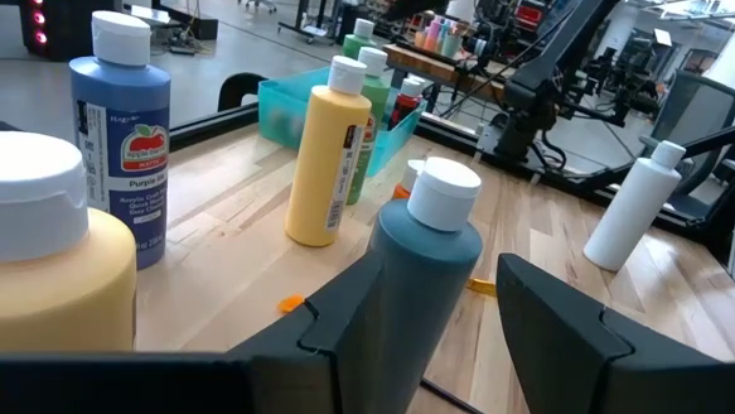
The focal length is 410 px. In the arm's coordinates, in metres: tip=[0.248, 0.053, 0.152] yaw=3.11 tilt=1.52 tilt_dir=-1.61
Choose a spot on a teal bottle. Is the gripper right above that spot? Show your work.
Teal bottle: pixel (422, 266)
Going straight down, the gripper lands: below the image
Gap right in the image: about 0.004 m
Gap up in the image: about 0.049 m
Image right, in the arm's axes = (cos(yaw), sin(yaw)) = (cos(3.11), sin(3.11)) = (-1.000, 0.032)
Image up, in the arm's axes = (-sin(yaw), cos(yaw)) = (-0.032, -1.000)
Move = gap right * image right + gap up * image up = 0.004 * (-1.000, 0.032) + 0.049 * (-0.032, -1.000) = (-0.006, -0.049) m
New position = tip + move = (0.248, 0.053) + (-0.006, -0.049) = (0.242, 0.004) m
Length of the move = sqrt((-0.006)^2 + (-0.049)^2) = 0.049 m
Lined up (within 0.02 m)? 0.049 >= 0.02, so no
